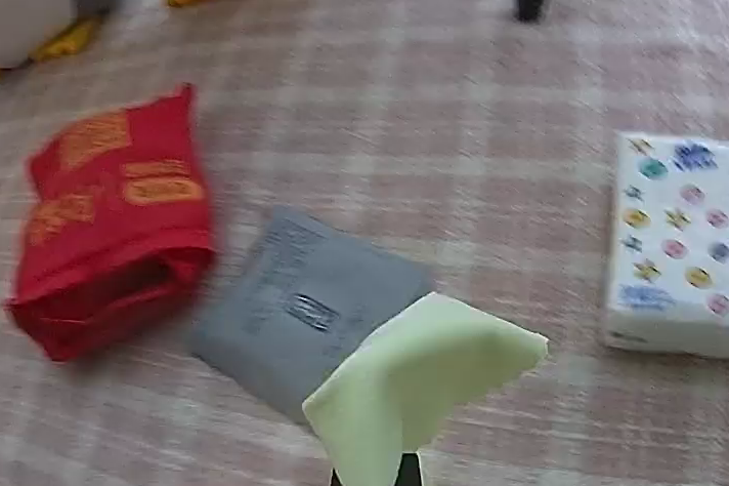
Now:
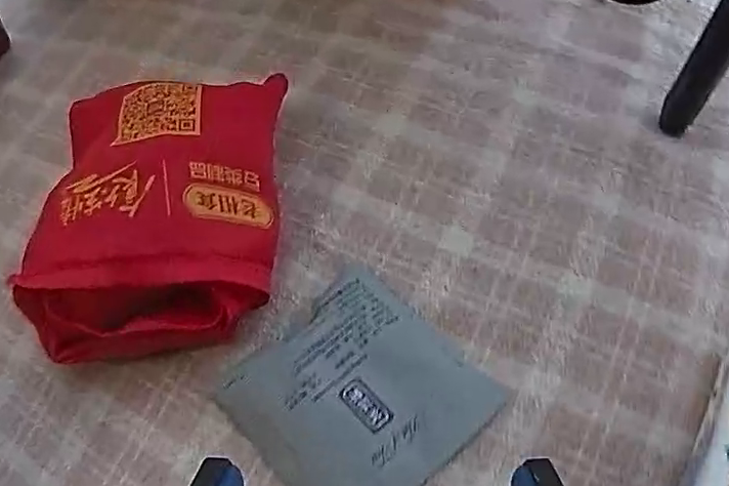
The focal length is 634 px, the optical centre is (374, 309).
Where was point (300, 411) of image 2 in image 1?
[260, 335]
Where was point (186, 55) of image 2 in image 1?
[114, 99]
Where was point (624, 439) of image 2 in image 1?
[545, 276]
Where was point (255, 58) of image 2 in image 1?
[169, 82]
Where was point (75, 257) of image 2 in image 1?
[51, 267]
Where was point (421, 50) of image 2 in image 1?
[301, 29]
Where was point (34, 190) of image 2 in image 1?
[16, 244]
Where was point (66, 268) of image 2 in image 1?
[46, 278]
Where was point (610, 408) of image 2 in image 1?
[526, 254]
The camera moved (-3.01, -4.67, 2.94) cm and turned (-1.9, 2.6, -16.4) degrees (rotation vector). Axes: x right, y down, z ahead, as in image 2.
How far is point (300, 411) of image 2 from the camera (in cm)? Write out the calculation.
In image 1: (260, 335)
Lens distortion: small
Corrected for the turn = (260, 335) rotated by (1.9, -2.6, 16.4) degrees = (231, 277)
Shift in y = 277 - 411 = -134 px
Pixels from centre = 277 - 309 = -32 px
Depth = (focal length * move down - pixels from centre * move ahead) / shift = (634 * (-4.67) - (-32) * 2.94) / (-134) = (-2960.78 - (-94.08)) / (-134) = -2866.7 / (-134) = 21.4 cm
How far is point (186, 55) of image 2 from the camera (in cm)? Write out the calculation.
In image 1: (114, 99)
Lens distortion: too large to triangulate
Depth ≈ 30.6 cm
